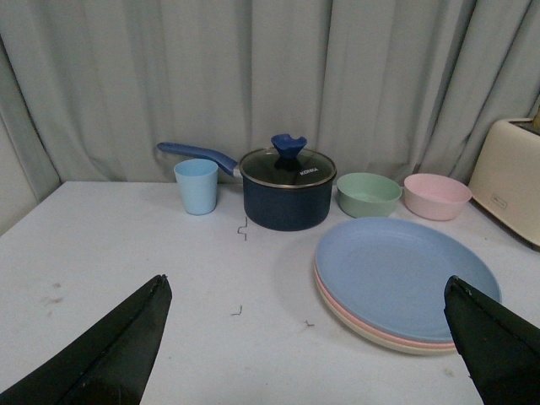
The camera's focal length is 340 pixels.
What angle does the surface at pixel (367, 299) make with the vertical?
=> approx. 87 degrees
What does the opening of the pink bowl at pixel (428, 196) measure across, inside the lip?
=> approx. 10.9 centimetres
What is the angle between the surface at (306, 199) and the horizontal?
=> approx. 83 degrees
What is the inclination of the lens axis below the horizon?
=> approx. 30 degrees
